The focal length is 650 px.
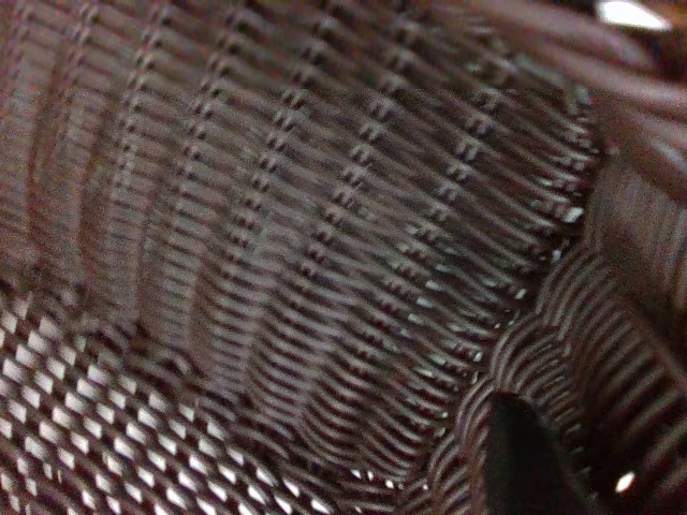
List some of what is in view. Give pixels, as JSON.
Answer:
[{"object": "dark weave", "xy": [322, 268]}]

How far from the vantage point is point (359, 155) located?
20.1 centimetres
